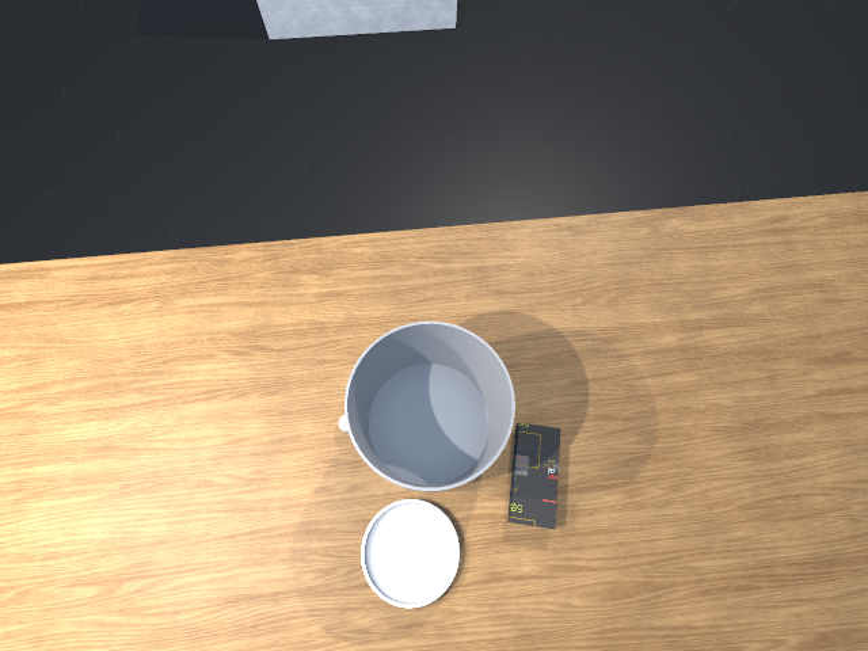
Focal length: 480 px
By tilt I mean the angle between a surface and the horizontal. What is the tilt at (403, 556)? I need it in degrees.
0 deg

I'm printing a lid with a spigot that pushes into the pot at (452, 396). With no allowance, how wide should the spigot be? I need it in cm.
20.4cm

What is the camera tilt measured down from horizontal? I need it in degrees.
69 deg

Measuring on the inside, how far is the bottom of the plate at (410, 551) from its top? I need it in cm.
1.1cm

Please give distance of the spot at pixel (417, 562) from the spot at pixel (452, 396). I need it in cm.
24.2cm

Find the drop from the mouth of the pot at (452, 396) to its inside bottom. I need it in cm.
16.0cm

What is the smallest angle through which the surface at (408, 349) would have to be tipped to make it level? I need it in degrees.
87 deg

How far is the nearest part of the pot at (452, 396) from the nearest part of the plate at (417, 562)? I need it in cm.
1.6cm

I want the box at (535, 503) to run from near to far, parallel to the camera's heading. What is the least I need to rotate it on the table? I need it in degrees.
6 deg

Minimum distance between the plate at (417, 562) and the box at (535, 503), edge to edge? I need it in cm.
7.7cm

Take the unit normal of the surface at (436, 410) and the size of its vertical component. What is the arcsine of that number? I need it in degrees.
90 deg

